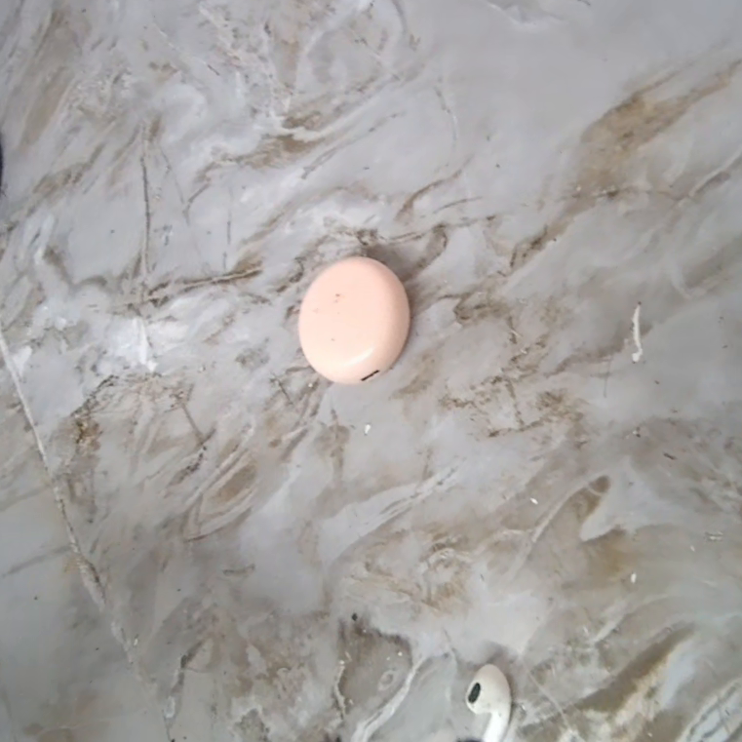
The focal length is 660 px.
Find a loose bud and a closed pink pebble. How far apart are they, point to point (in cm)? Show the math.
Loose bud: pixel (489, 700), depth: about 21.8 cm
Closed pink pebble: pixel (353, 320), depth: about 26.3 cm
Offset across the image: about 13.3 cm
Depth offset = 26.3 - 21.8 = 4.5 cm
Total distance = sqrt(offset across the image^2 + depth offset^2) = sqrt(13.3^2 + 4.5^2) = 14.0 cm
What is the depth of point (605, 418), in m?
0.227
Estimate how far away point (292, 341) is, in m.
0.302
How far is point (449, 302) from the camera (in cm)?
26.6
